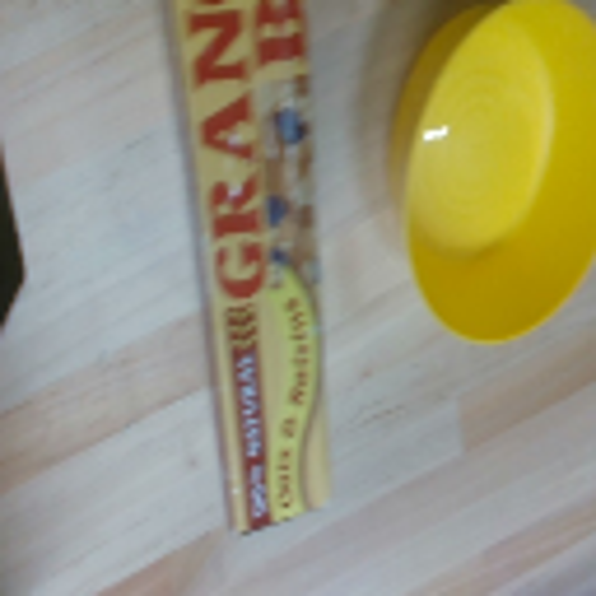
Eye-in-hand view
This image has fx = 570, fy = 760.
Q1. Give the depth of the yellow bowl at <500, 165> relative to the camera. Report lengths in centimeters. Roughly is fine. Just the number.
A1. 31

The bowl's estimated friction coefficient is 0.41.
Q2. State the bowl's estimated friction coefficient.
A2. The bowl's estimated friction coefficient is 0.41.

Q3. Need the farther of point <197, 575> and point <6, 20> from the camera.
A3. point <197, 575>

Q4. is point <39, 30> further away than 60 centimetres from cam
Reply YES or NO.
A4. NO

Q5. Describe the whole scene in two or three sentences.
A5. A pale wood-grain surface holds a long, narrow tan granola package with red lettering, running down from the top edge. To its right is a shiny yellow bowl, partly cut off by the edge of the photo. Part of a dark object shows at the left edge, and the image is slightly blurry.

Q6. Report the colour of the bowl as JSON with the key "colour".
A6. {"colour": "yellow"}

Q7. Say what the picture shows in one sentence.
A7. A long granola package with red lettering lies beside a yellow bowl on a pale wooden surface.

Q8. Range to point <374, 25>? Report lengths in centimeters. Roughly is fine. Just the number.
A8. 27

